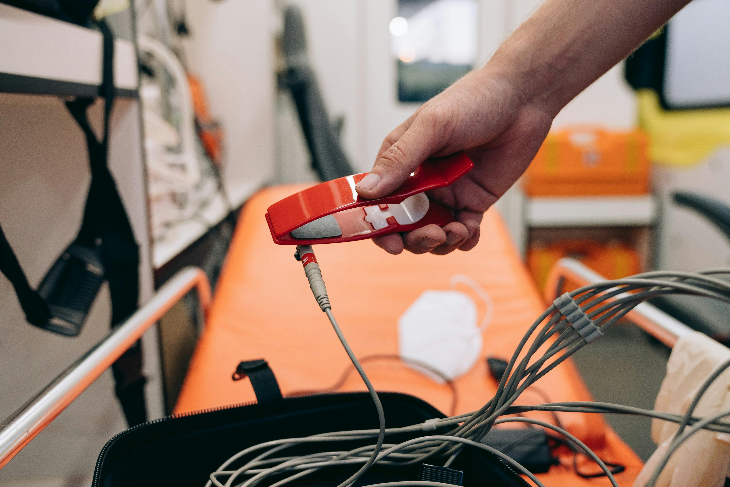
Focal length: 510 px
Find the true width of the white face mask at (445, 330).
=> 103 millimetres
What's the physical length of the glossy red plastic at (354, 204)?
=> 148 millimetres
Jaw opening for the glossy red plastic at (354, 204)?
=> 46 millimetres
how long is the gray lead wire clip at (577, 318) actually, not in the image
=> 34 millimetres
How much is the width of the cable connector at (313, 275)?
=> 10 millimetres
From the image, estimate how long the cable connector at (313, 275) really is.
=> 44 millimetres
